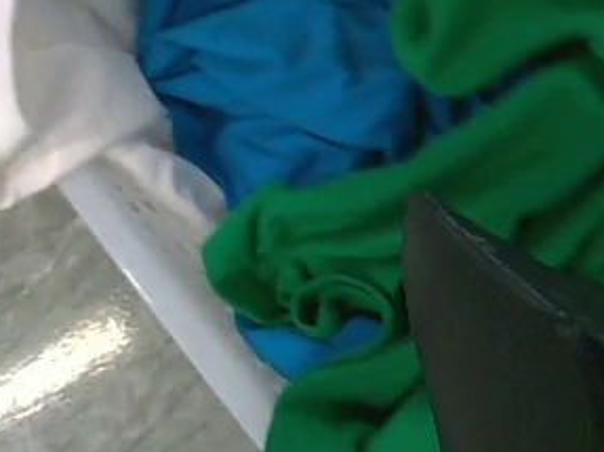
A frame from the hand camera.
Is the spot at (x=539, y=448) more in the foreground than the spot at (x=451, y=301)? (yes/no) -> Yes
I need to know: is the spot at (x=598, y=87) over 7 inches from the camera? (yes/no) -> Yes
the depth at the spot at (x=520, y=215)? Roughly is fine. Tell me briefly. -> 10 inches, roughly.
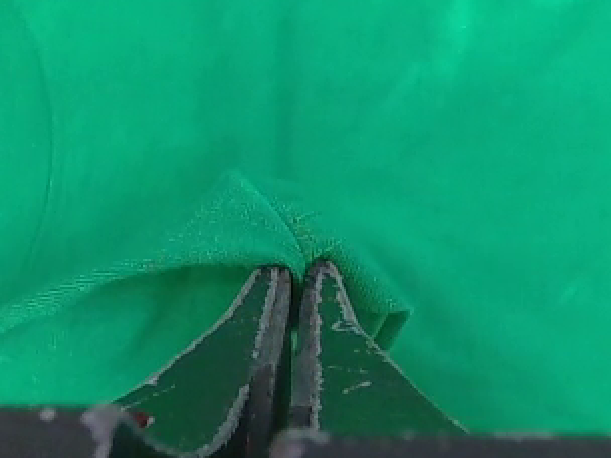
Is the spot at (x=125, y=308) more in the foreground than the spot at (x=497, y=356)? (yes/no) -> Yes
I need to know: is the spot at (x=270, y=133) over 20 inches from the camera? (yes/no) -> No
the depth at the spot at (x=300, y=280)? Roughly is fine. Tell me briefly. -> 5 inches, roughly.
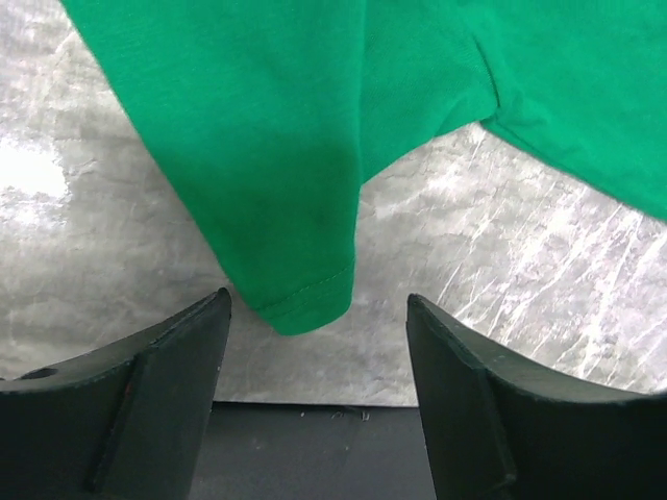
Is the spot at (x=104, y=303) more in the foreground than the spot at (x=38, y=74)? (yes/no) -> No
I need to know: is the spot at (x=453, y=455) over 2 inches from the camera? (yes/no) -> Yes
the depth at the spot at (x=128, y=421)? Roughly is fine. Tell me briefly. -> 3 inches, roughly.
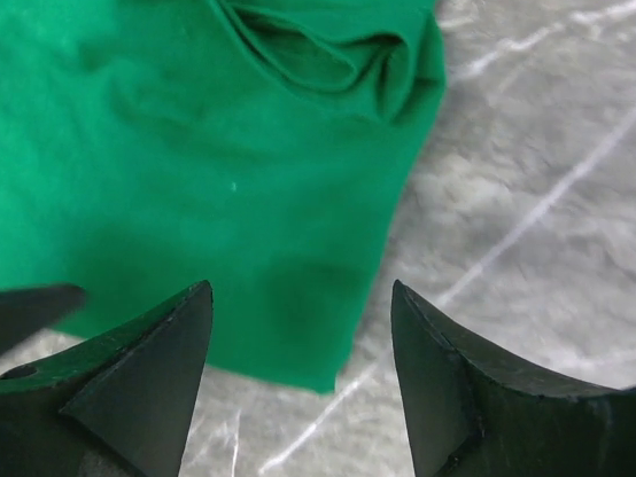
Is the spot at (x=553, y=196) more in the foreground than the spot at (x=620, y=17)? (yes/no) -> No
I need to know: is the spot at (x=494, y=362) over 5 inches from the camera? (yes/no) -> No
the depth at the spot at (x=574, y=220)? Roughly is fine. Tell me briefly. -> 7 inches, roughly.
